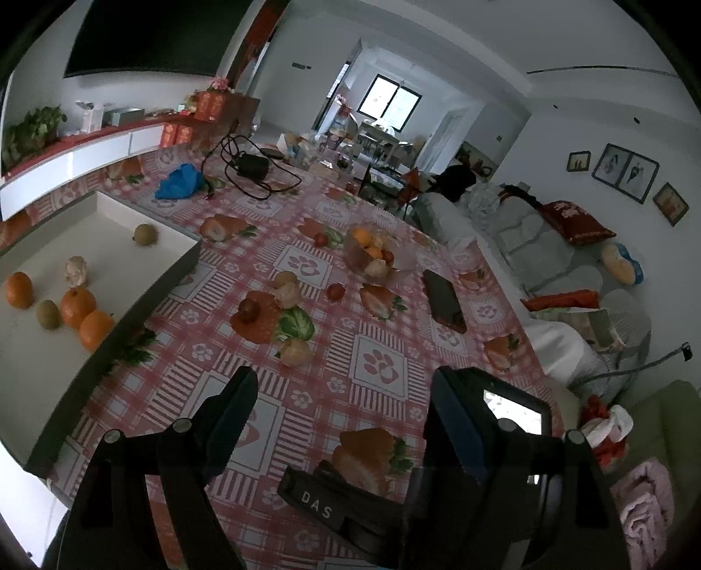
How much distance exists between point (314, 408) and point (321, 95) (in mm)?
4764

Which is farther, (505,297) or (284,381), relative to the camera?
(505,297)

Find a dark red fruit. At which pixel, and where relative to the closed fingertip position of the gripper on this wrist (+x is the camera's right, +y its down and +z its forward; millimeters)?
[248,309], offset (-94, -25, 124)

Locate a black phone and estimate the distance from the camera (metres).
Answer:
[443,301], 0.475 metres

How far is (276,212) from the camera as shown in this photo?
452 millimetres

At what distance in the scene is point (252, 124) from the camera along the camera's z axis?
244.8cm

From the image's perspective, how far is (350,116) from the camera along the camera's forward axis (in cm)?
467.6

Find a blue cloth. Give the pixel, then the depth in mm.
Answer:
(182, 187), 358 mm

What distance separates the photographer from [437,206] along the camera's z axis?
2180 mm

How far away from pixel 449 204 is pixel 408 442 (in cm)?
239.5

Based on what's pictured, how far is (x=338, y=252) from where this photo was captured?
44.4cm

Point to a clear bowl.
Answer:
(373, 254)

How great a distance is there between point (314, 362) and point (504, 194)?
2882mm

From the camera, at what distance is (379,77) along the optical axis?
13.738ft

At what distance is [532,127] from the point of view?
237.5 cm

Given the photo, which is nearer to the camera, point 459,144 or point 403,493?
point 403,493

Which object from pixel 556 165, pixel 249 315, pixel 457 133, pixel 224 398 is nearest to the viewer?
pixel 224 398

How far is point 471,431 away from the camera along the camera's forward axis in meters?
0.069

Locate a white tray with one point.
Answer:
[52, 350]

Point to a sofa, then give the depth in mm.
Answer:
[547, 262], 1471 mm

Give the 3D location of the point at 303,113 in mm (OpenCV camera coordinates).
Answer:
(-674, -3091, 3682)

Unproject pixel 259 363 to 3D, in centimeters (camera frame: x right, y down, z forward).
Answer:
(-7.6, 5.8, 23.2)

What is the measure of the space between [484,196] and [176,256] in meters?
2.798
